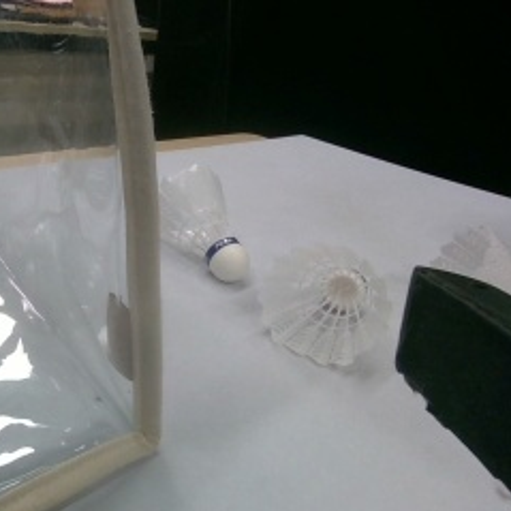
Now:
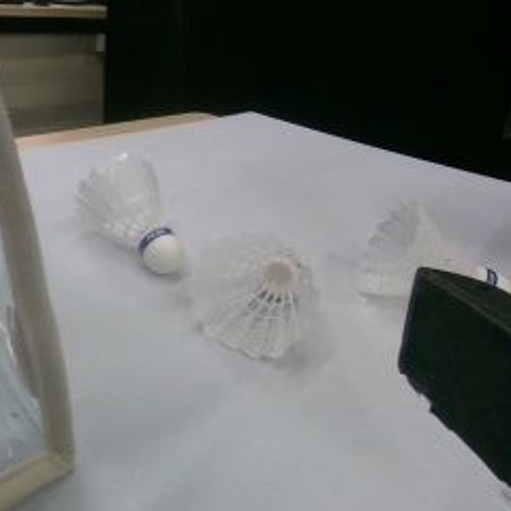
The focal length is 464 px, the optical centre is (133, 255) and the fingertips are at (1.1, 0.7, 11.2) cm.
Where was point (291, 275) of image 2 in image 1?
[356, 289]
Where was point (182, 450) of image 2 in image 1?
[258, 442]
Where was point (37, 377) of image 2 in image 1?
[136, 360]
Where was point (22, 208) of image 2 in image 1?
[152, 198]
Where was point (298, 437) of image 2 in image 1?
[369, 441]
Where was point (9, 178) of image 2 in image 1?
[145, 170]
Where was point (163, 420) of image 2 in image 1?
[238, 414]
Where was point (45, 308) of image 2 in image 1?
[155, 293]
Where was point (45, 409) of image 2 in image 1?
[139, 391]
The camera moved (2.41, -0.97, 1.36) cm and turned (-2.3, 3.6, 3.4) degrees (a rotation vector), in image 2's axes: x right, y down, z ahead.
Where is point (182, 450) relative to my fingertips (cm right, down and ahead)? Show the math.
Match in image 1: (258, 442)
Lens distortion: small
Corrected for the turn = (258, 442) rotated by (2.3, -3.6, -3.4) degrees = (236, 411)
Shift in x = 236 - 182 = 54 px
Pixels from centre = 236 - 133 = 103 px
Depth = (focal length * move right - pixels from centre * move ahead) / shift = (464 * 2.41 - 103 * 1.36) / 54 = (1118.24 - 140.08) / 54 = 978.16 / 54 = 18.1 cm
Right of the camera = (x - centre x) * depth / focal length = (182 - 133) * 18.1 / 464 = 1.9 cm
Down from the camera = (y - centre y) * depth / focal length = (450 - 255) * 18.1 / 464 = 7.6 cm
From the fingertips = (right, down, depth) - fingertips = (1.9, 7.6, 18.1) - (1.1, 0.7, 11.2) = (0.8, 6.9, 6.9) cm
Between the fingers? no
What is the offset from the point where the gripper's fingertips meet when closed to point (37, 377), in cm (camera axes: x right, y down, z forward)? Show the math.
Match in image 1: (136, 360)
Lens distortion: small
Corrected for the turn = (136, 360) rotated by (2.3, -3.6, -3.4) degrees = (113, 341)
Shift in x = 113 - 37 = 76 px
Pixels from centre = 113 - 133 = -20 px
Depth = (focal length * move right - pixels from centre * move ahead) / shift = (464 * 2.41 - (-20) * 1.36) / 76 = (1118.24 - (-27.2)) / 76 = 1145.44 / 76 = 15.1 cm
Right of the camera = (x - centre x) * depth / focal length = (37 - 133) * 15.1 / 464 = -3.1 cm
Down from the camera = (y - centre y) * depth / focal length = (377 - 255) * 15.1 / 464 = 4.0 cm
From the fingertips = (right, down, depth) - fingertips = (-3.1, 4.0, 15.1) - (1.1, 0.7, 11.2) = (-4.2, 3.3, 3.9) cm
Between the fingers? no
